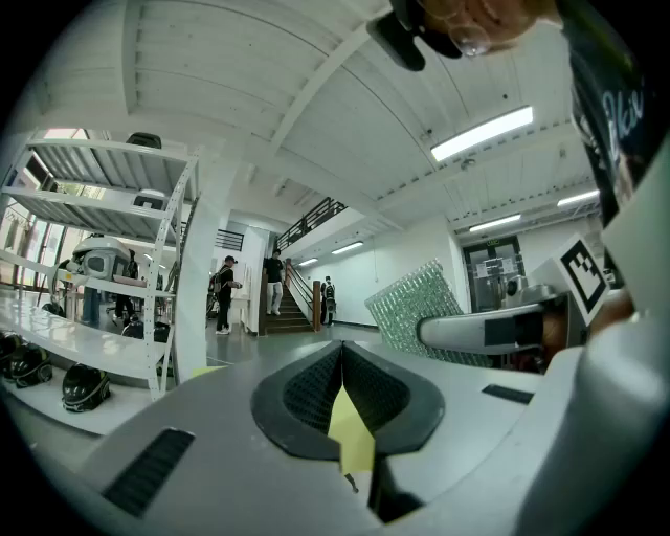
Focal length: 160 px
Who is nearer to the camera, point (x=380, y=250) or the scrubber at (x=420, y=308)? the scrubber at (x=420, y=308)
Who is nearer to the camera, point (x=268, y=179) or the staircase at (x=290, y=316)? the staircase at (x=290, y=316)
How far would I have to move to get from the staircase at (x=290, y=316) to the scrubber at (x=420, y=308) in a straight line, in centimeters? approx. 422.3 cm
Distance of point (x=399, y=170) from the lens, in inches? approx. 83.8 in
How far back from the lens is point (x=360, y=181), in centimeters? approx. 242.5 cm
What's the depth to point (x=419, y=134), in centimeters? approx. 147.3 cm
